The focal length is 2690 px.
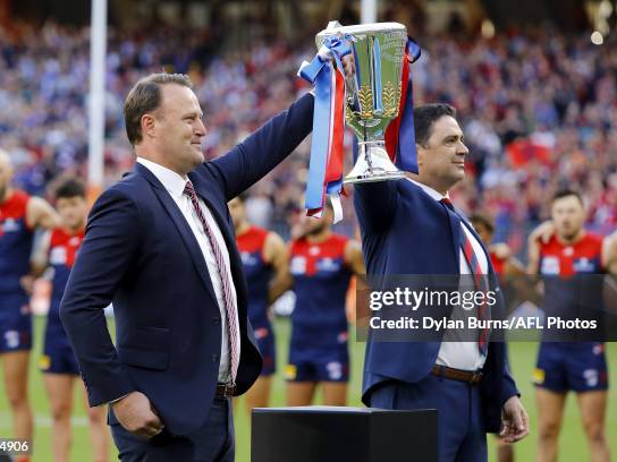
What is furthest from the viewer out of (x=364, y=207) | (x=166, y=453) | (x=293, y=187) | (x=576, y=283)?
(x=293, y=187)

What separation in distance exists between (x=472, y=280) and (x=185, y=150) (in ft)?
6.60

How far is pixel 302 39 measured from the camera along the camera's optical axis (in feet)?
206

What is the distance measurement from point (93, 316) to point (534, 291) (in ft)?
33.9

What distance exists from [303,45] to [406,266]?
5110cm

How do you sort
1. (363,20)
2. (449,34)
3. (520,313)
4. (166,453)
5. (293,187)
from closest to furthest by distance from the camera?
(166,453), (520,313), (363,20), (293,187), (449,34)

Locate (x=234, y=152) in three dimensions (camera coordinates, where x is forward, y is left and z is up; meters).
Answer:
(9.98, 0.28, 0.29)

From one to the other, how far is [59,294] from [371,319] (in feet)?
30.5

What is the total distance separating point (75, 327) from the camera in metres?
8.46

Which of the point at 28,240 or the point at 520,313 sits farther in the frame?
the point at 28,240

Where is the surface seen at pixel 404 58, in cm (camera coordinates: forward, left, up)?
(1005, -36, 65)

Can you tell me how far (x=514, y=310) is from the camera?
15655 millimetres

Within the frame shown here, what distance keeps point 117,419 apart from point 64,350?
1034cm

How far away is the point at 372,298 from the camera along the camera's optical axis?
10.7m

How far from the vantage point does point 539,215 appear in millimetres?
40864

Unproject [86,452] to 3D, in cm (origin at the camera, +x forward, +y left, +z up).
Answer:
(2015, 166, -166)

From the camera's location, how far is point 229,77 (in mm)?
58429

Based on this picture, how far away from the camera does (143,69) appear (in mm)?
60668

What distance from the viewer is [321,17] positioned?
71.5m

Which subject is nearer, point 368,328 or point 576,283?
point 368,328

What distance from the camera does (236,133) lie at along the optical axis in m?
51.7

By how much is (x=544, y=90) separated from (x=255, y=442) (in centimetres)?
4326

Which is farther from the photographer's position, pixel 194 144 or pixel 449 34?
pixel 449 34
